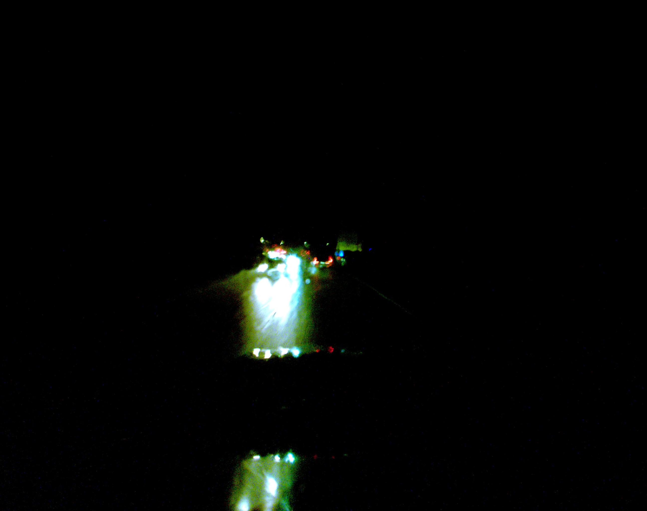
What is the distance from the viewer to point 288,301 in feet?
26.5

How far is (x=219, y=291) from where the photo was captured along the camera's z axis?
10.8 metres

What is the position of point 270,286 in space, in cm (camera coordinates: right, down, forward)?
(-283, 157, 1182)

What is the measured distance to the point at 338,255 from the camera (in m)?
40.9

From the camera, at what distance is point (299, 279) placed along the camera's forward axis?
49.9ft

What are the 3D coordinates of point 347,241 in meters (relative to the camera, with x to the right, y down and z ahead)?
(3.35, -2.04, 40.95)

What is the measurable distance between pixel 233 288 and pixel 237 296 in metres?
2.80

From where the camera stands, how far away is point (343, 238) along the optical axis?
134 feet

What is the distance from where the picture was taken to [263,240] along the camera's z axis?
100 ft

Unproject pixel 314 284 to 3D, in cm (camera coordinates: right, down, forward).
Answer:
(-69, 153, 1228)

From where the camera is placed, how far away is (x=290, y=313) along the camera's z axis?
20.8 ft

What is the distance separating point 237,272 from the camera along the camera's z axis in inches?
916

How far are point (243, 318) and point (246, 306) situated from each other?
1.35m

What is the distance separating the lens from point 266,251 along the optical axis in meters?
30.4
